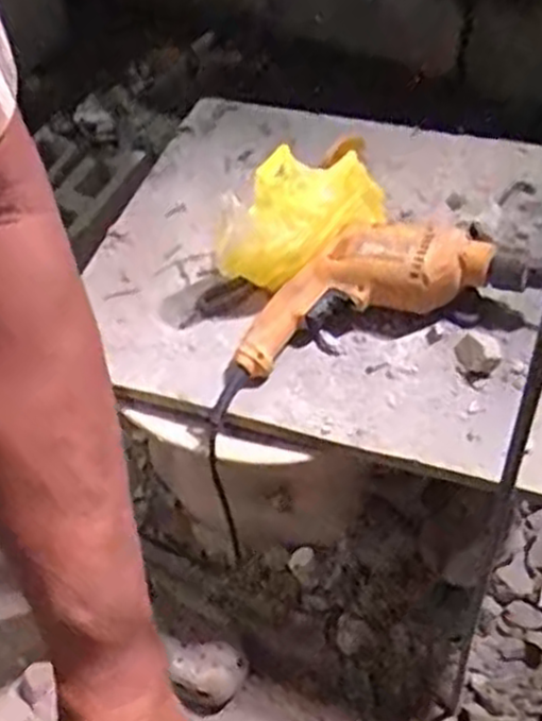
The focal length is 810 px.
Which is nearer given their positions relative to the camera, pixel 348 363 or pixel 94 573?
pixel 94 573

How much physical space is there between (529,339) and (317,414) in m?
0.24

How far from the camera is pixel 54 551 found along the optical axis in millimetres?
345

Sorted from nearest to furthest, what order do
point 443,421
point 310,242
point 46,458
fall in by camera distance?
point 46,458 → point 443,421 → point 310,242

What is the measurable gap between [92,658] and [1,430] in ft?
0.35

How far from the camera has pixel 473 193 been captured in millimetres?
1005

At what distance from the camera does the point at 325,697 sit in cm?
97.1

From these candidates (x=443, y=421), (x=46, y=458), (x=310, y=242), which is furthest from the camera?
(x=310, y=242)

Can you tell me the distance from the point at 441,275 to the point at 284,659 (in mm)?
530

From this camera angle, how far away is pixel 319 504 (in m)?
1.09

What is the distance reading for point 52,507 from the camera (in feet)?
1.13

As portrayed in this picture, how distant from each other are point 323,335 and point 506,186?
0.32 meters

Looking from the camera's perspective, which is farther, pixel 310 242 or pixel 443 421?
pixel 310 242

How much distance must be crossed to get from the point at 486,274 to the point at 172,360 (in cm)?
33.7

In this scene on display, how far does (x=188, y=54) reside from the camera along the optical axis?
176.1cm

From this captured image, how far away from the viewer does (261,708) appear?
3.185ft

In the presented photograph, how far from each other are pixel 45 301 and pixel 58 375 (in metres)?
0.03

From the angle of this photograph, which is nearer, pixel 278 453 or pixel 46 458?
pixel 46 458

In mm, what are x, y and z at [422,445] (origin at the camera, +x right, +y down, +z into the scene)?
(143, 81, 755)

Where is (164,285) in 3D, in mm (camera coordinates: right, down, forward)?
(-118, -79, 938)

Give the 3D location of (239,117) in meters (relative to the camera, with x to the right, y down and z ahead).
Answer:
(-0.039, -0.308, 1.139)

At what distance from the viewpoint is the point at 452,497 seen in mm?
1005

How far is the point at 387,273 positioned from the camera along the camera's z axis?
0.83 metres
